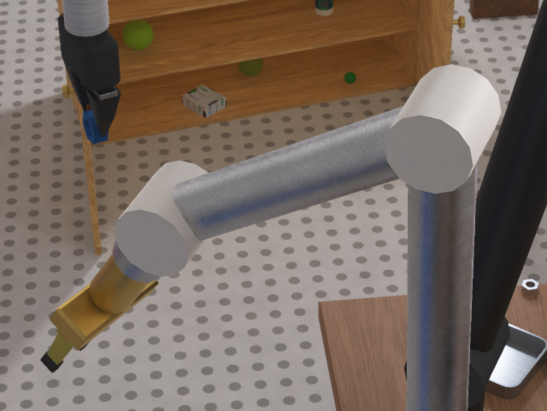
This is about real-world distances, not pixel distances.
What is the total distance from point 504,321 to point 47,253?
1704mm

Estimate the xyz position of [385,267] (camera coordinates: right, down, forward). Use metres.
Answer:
(0.230, 0.128, 3.094)

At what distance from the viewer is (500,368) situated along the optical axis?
1802mm

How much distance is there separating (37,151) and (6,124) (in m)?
0.139

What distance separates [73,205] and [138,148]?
0.249 m

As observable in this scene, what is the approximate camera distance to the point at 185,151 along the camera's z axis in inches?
135.19

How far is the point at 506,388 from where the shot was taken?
1754 mm

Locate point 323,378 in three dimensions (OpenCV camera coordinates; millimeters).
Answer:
(94, 325, 2839)

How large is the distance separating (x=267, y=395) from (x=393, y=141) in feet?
5.561

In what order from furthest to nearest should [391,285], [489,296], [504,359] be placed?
1. [391,285]
2. [504,359]
3. [489,296]

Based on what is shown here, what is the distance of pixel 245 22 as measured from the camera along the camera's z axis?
11.695 feet

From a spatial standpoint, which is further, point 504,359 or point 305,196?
point 504,359

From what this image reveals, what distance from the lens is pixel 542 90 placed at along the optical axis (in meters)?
1.329

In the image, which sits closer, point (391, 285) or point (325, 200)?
point (325, 200)

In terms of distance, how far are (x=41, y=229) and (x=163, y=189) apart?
194.9cm

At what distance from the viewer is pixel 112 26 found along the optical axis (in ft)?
11.684

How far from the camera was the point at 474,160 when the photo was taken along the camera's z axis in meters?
1.148

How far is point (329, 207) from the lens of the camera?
325.8cm

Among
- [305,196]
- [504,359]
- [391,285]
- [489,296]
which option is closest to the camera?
[305,196]

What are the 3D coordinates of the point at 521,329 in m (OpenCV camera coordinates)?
(0.303, 0.150, 1.832)

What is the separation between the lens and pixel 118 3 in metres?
3.333

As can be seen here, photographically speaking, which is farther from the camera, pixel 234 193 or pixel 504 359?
pixel 504 359

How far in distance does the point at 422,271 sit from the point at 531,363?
612 millimetres
